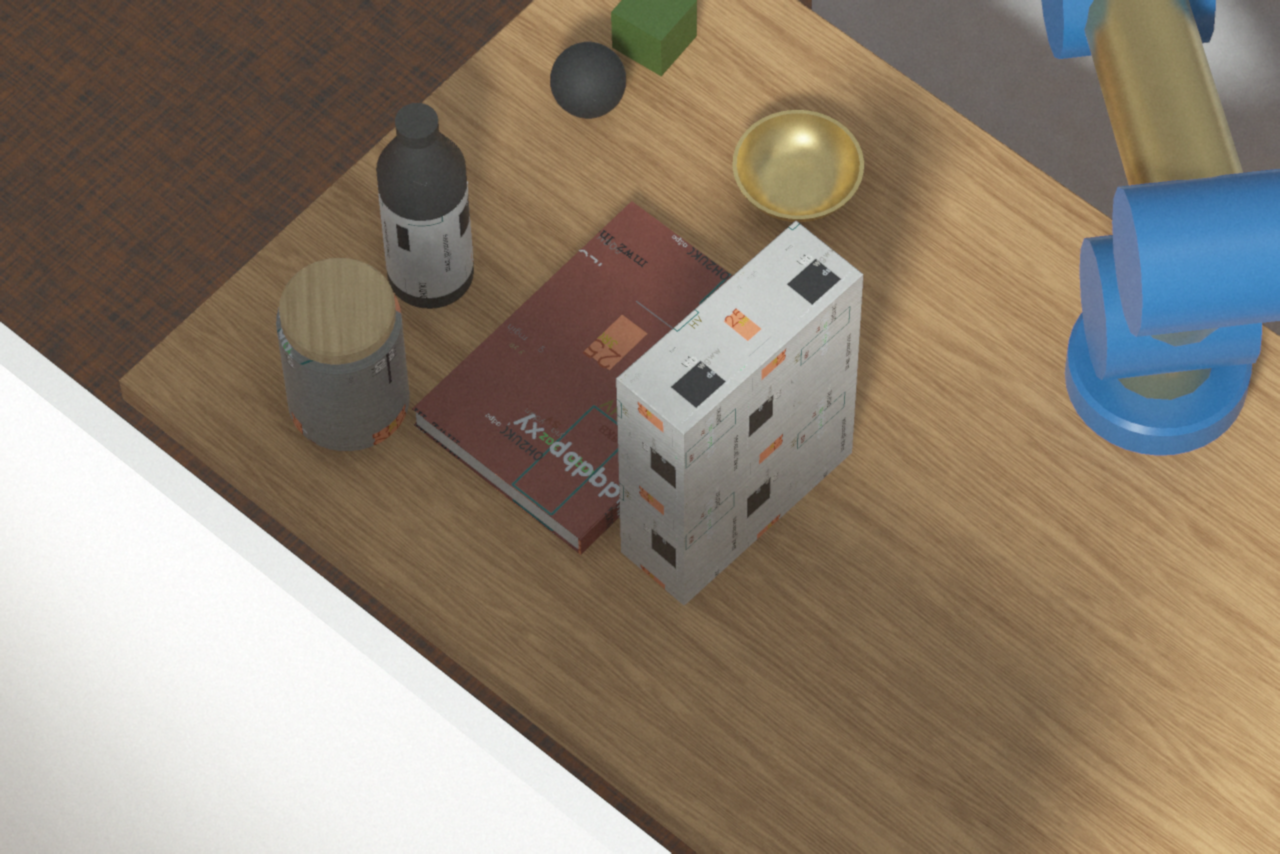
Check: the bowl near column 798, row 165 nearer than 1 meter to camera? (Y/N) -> N
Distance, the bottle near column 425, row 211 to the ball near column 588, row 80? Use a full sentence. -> The real-world distance between the bottle near column 425, row 211 and the ball near column 588, row 80 is approximately 0.21 meters.
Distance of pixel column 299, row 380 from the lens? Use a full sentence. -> From where the picture was taken, pixel column 299, row 380 is about 3.09 meters away.
